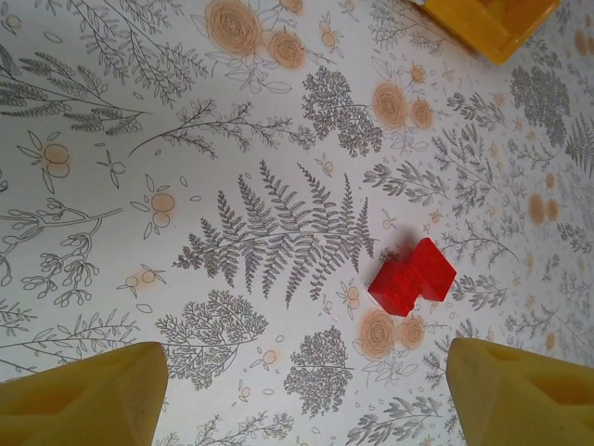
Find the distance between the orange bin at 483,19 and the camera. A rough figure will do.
330mm.
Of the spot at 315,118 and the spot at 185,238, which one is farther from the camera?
The spot at 315,118.
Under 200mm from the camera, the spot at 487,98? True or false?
False.
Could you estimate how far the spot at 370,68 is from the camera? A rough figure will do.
308mm.
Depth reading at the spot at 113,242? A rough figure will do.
197mm.
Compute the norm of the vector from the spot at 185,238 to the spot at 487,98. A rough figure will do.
365mm.
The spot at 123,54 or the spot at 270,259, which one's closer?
The spot at 123,54.
